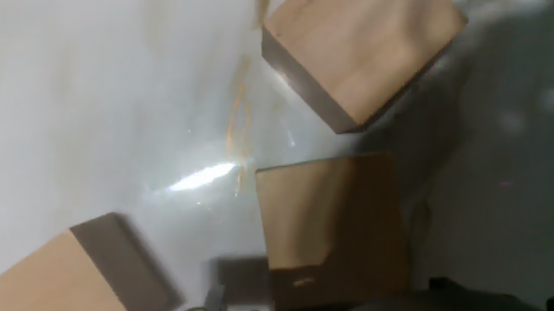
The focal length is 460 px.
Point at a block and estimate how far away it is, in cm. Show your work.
Pixel: (327, 199)
Edges: (323, 161), (344, 302)
Span in the image = √((344 - 323)² + (302 - 161)²) = 143 px
True span ≈ 6.1 cm
Distance = focal length · true span / span in the image = 460 · 6.1 / 143 = 19.6 cm
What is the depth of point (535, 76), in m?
0.244
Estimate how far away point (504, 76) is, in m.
0.245
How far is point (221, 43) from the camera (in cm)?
25.2
